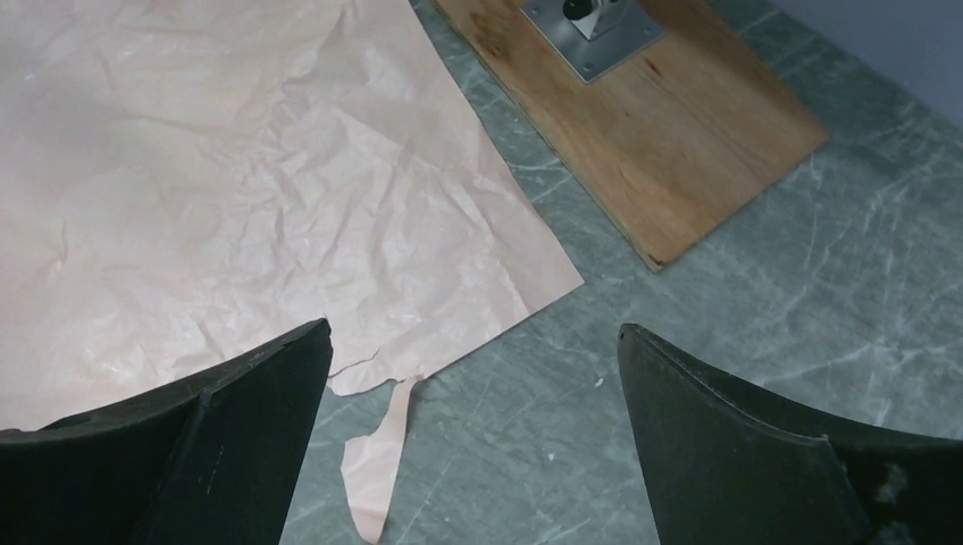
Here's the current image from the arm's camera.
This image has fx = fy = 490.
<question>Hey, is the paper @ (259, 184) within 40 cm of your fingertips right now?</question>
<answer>Yes.</answer>
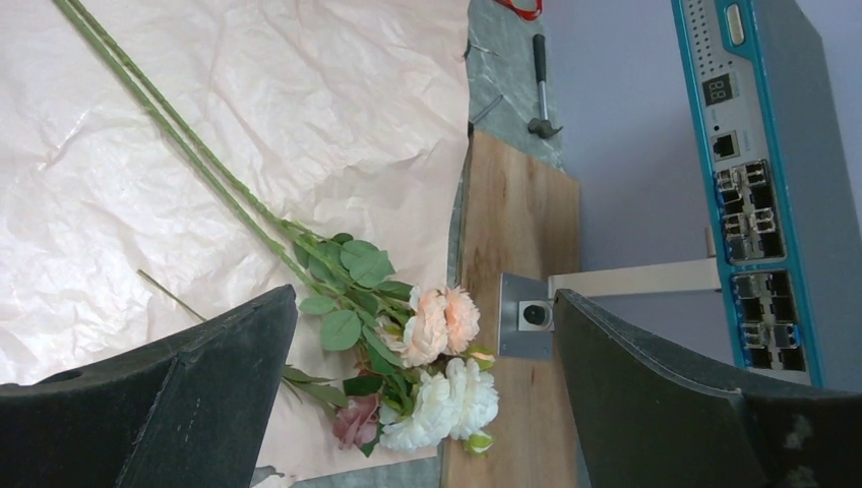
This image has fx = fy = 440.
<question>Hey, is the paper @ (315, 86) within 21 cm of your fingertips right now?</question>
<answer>No.</answer>
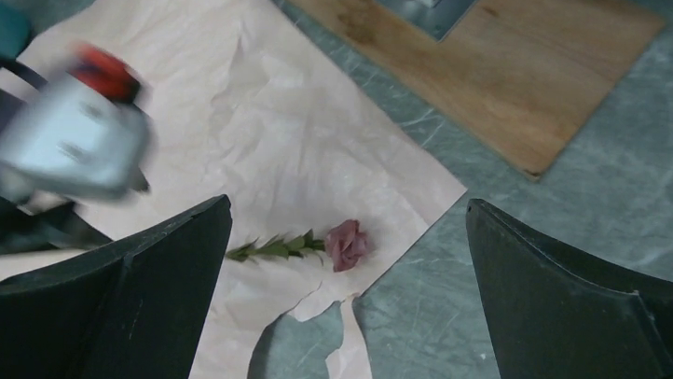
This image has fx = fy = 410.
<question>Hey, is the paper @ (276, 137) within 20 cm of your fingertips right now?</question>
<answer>No.</answer>
